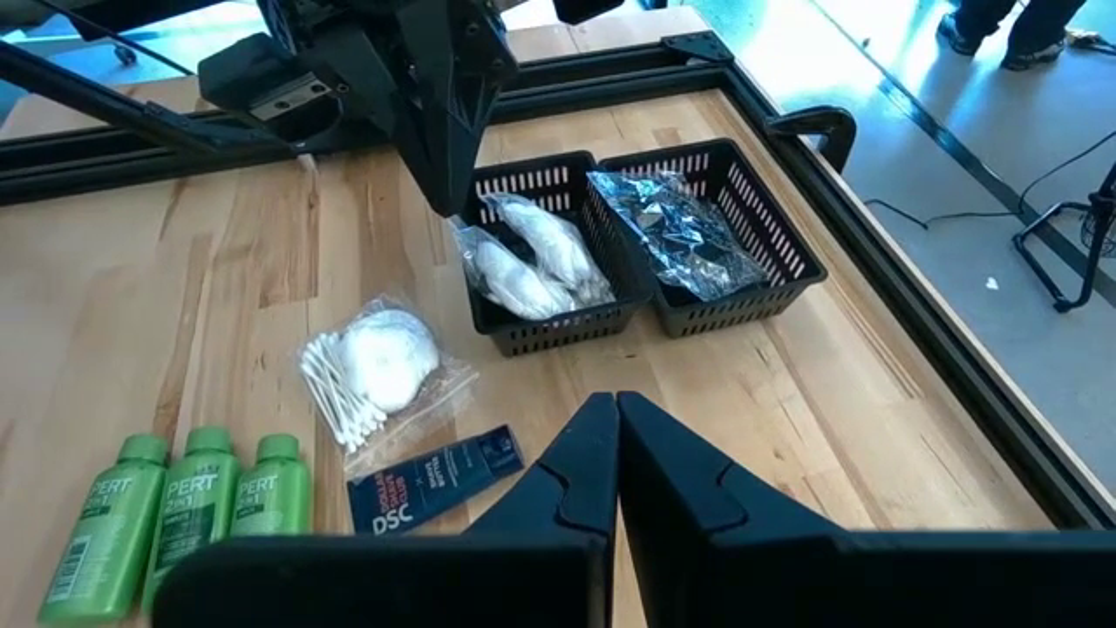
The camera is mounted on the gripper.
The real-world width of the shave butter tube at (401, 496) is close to 0.035m.
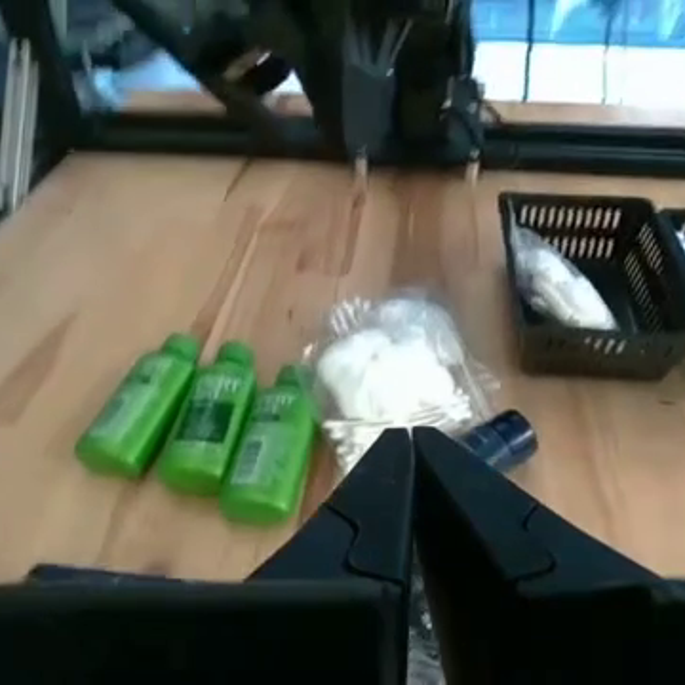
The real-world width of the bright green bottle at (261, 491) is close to 0.038m.
